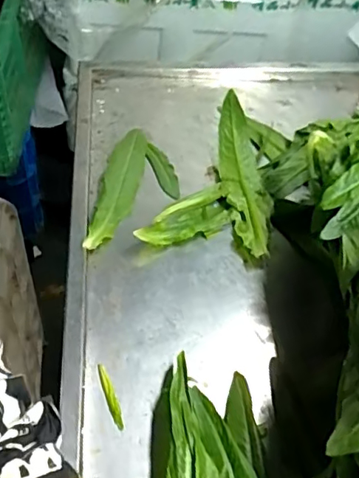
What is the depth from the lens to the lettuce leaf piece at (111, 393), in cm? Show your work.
Opposite edges: (99, 364), (122, 430)
Actual size parallel to the image plane ≈ 6.6 cm
Apparent size = √((122 − 99)² + (430 − 364)²) = 70 px
Focal length ≈ 530 px
Distance from the camera = focal length × actual size ÷ apparent size = 530 × 6.6 ÷ 70 = 50.0 cm
